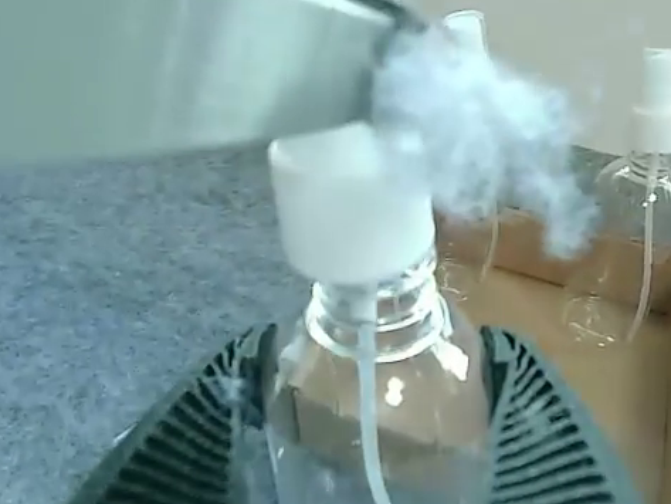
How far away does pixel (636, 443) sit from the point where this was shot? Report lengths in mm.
268 millimetres
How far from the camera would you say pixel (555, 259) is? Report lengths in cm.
33.8 centimetres
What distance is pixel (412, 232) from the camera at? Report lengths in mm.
87 millimetres
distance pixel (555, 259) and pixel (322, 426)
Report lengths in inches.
10.3 inches
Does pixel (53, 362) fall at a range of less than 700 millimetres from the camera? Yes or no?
yes
